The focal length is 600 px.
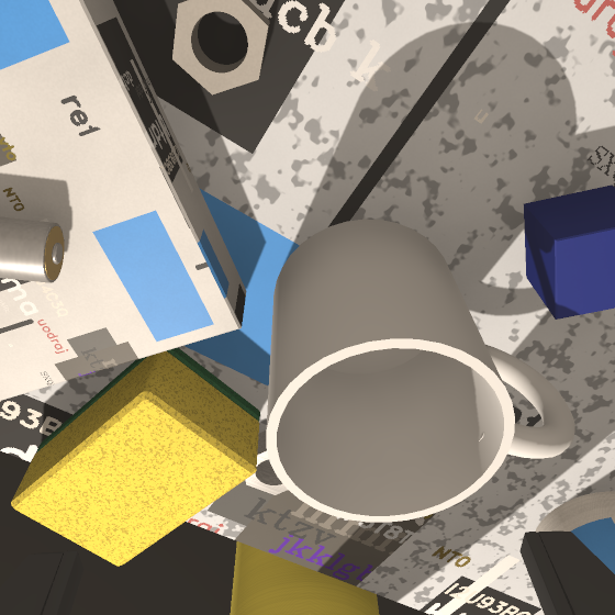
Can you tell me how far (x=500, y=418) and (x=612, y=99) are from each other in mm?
113

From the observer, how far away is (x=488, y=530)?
31.0 centimetres

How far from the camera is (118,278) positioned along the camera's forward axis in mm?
196

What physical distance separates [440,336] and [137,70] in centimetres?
12.0

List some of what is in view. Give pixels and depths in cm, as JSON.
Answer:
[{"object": "mug", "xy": [392, 400], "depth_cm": 23.2}, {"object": "nut", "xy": [201, 62], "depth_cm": 17.7}, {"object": "sponge", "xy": [142, 457], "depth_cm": 22.7}, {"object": "block", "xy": [572, 250], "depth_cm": 19.0}]

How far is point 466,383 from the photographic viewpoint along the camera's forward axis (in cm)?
20.4

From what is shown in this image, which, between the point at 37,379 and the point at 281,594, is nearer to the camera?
the point at 37,379

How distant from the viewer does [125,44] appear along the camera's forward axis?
0.580ft

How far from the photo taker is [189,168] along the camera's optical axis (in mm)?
204

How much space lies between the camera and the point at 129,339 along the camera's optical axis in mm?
209

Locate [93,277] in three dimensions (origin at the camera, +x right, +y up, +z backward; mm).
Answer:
(-70, 10, -196)

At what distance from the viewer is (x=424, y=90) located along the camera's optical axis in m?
0.193

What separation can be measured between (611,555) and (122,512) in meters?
0.215

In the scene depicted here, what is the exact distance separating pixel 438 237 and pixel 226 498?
6.48 inches

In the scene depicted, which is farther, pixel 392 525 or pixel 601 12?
pixel 392 525

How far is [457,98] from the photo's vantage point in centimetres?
19.5

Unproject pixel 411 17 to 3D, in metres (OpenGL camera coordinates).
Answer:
(0.032, 0.089, -0.182)

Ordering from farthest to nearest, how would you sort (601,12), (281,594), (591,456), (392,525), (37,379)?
(281,594) → (392,525) → (591,456) → (37,379) → (601,12)
